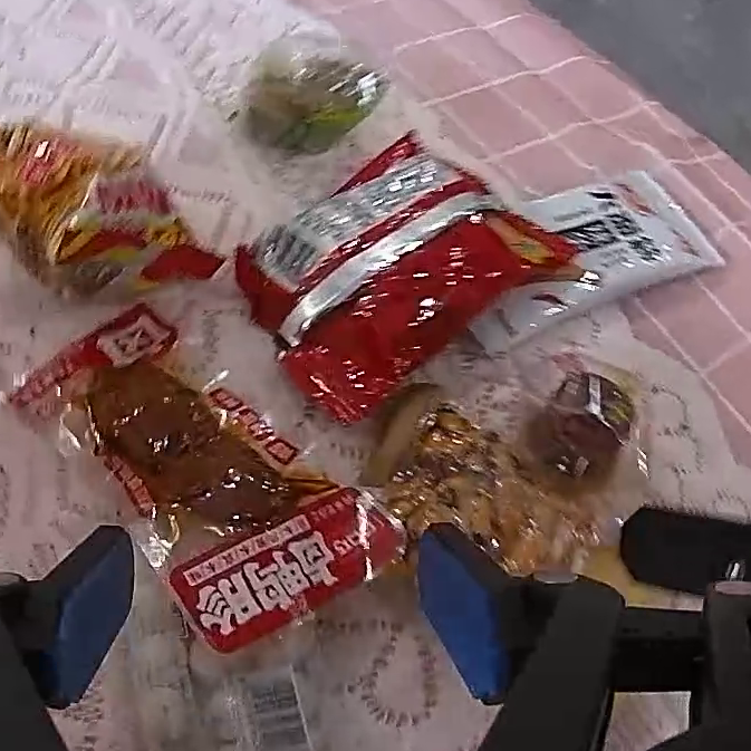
How wide should I open the fingers to get around the red label seen at x=256, y=584?
It's about 2.5 cm across.

Tell me the distance from the viewpoint to the orange chip bag seen at x=82, y=211.
I'd say 25.0 cm.

Distance between the red label seen at x=256, y=584 and the orange chip bag seen at x=82, y=211 please
It's about 12.3 cm.

